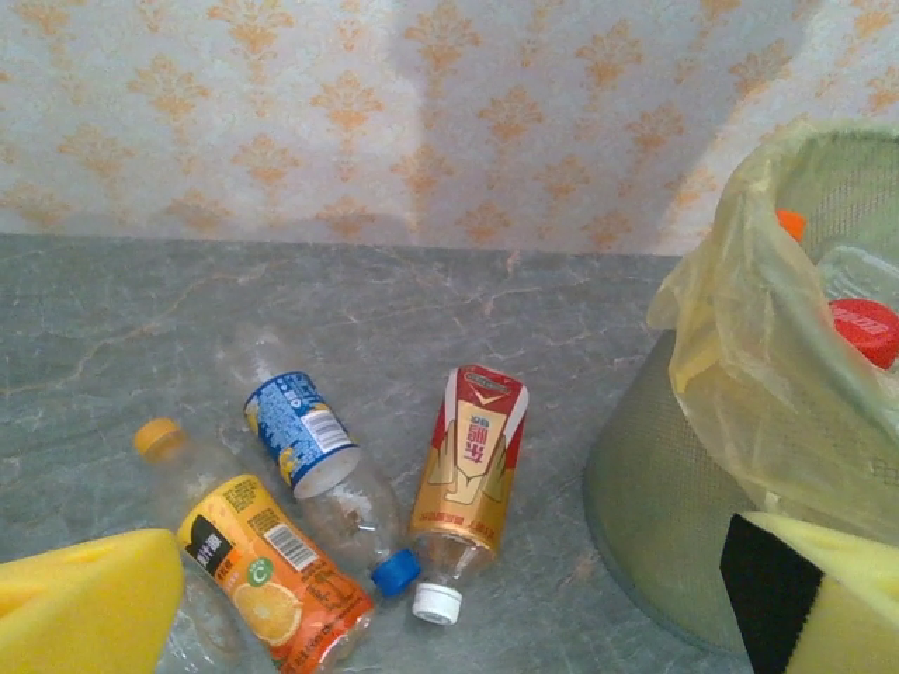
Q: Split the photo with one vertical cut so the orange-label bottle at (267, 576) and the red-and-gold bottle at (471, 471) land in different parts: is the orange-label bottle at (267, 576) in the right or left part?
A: Left
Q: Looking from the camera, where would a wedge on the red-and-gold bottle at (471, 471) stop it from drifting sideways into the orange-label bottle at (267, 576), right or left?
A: Left
